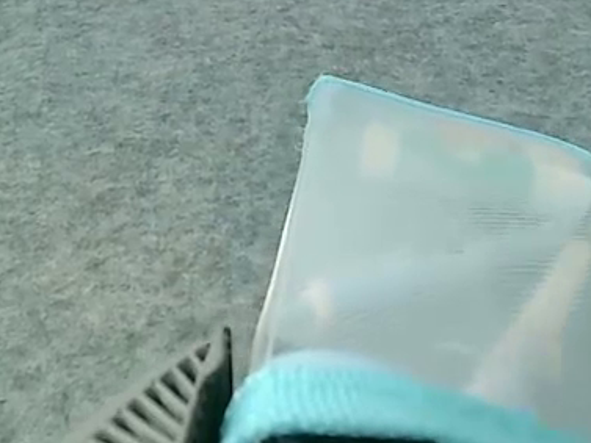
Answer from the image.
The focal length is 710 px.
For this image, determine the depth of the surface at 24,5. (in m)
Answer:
Estimated at 0.320 m.
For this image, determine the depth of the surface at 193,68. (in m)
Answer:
Estimated at 0.291 m.
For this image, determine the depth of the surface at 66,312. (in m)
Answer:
Estimated at 0.223 m.
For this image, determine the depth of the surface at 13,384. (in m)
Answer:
Estimated at 0.209 m.
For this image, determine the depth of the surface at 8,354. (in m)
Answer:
Estimated at 0.215 m.
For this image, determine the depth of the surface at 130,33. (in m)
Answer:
Estimated at 0.305 m.
